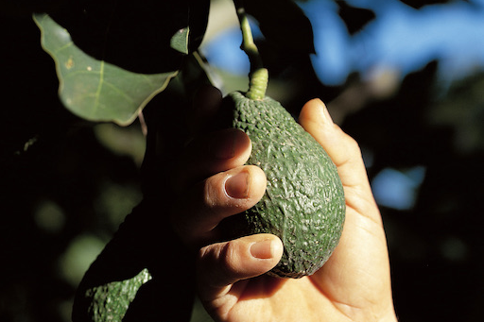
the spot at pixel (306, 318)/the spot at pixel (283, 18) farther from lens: spot at pixel (306, 318)
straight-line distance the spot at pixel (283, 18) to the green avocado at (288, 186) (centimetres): 13.5
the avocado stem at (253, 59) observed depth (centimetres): 44.1
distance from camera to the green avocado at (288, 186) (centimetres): 41.7
